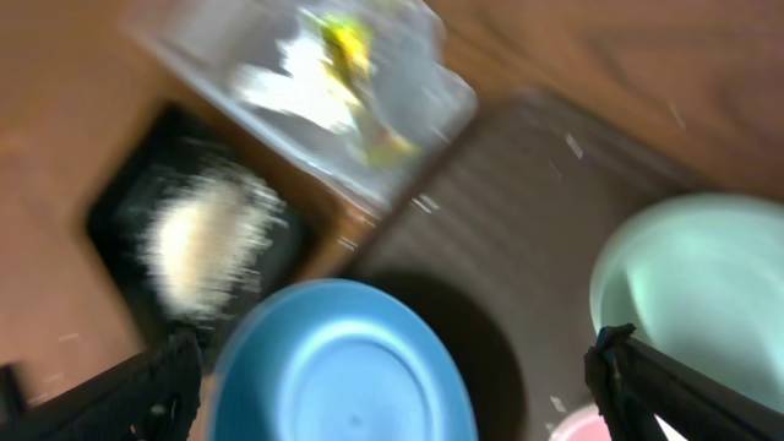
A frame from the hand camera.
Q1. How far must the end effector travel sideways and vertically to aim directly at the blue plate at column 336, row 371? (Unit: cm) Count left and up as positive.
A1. (4.4, -17.6)

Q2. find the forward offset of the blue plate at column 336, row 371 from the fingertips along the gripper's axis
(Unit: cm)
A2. 17.0

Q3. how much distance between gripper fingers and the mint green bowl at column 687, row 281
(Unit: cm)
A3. 23.9

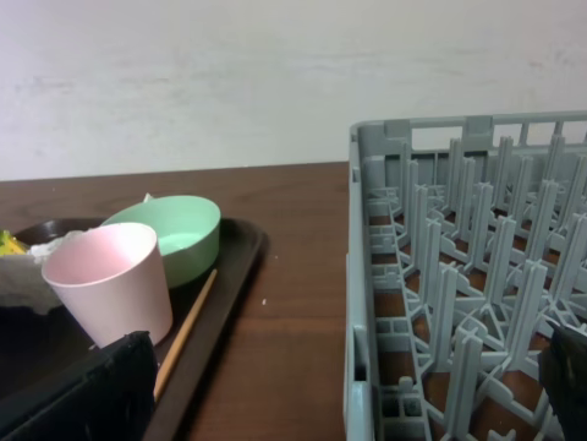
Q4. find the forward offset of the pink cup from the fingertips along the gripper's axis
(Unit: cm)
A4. 14.7

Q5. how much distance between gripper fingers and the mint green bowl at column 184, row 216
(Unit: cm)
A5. 38.3

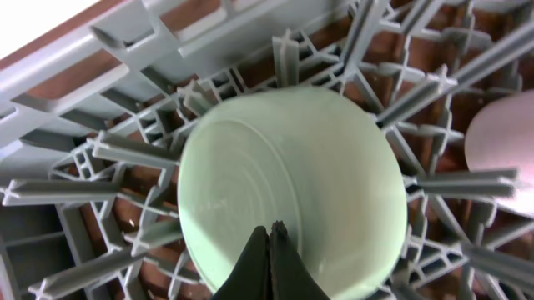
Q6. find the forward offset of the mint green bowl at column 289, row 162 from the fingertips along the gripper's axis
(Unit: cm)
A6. 2.1

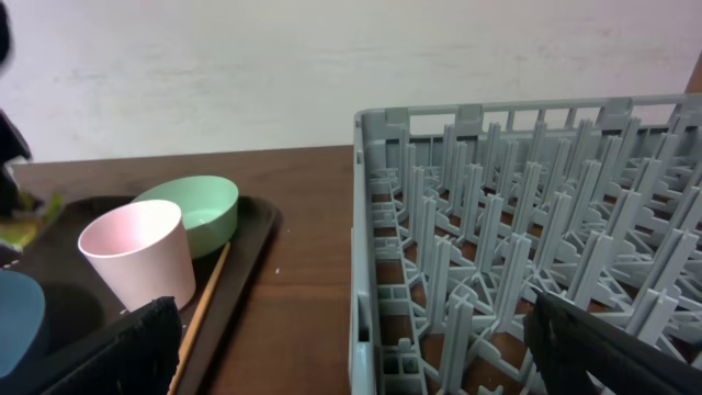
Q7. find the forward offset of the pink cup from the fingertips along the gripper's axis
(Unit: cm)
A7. 13.8

